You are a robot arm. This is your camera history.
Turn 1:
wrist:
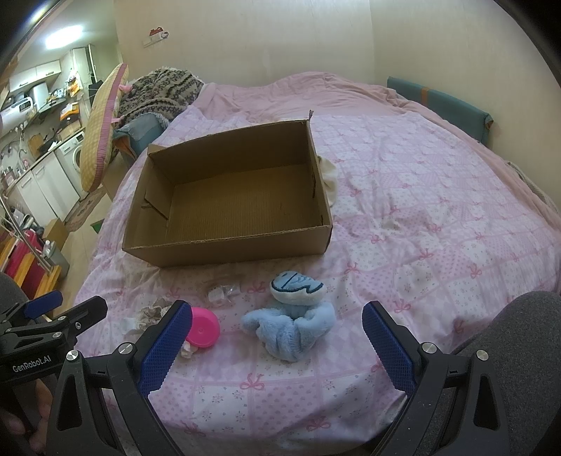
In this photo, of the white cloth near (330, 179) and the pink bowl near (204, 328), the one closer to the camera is the pink bowl.
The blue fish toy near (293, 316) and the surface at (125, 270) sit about 312 millimetres from each other.
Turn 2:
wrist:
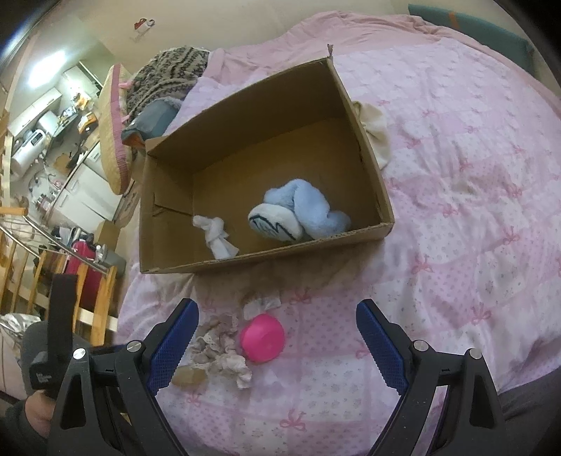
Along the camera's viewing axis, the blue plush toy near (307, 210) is 190 millimetres out.
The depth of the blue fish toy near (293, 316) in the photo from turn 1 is 216 millimetres.
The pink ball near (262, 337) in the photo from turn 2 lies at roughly 186 millimetres from the camera.
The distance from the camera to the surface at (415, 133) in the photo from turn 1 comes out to 645 millimetres.
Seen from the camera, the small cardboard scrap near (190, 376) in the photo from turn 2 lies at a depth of 211 millimetres.
